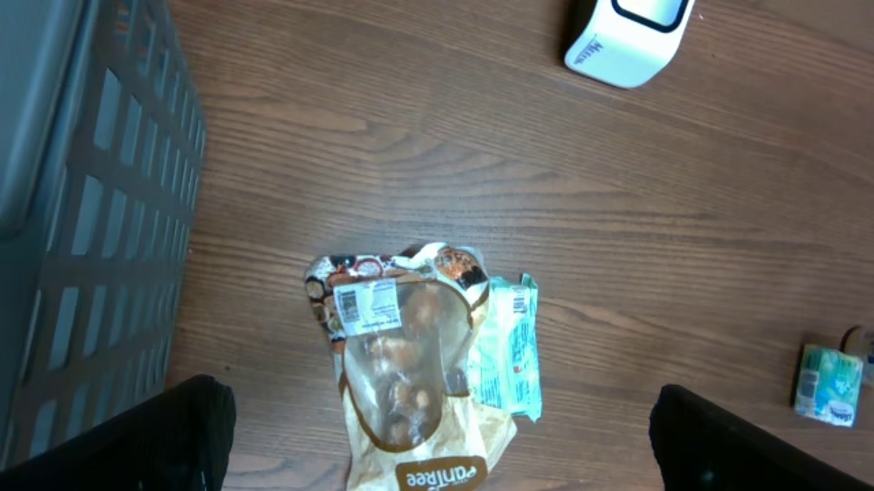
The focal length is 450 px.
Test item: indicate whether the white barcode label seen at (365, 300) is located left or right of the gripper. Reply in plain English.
The white barcode label seen at (365, 300) is positioned to the gripper's left.

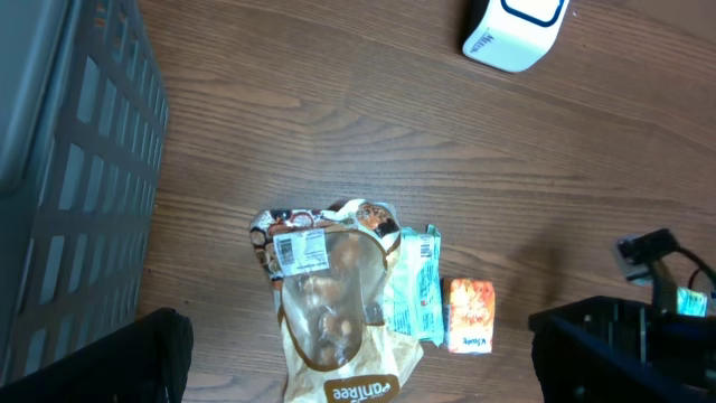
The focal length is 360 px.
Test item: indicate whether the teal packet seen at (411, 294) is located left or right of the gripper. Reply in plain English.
The teal packet seen at (411, 294) is positioned to the gripper's right.

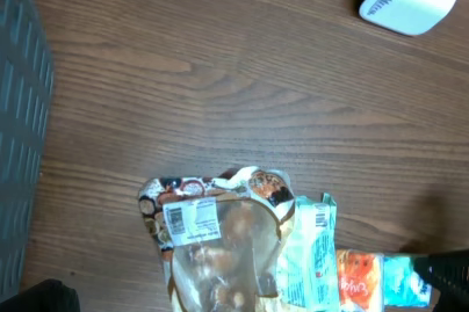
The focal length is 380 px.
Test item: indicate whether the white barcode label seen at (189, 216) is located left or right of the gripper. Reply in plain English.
The white barcode label seen at (189, 216) is positioned to the gripper's left.

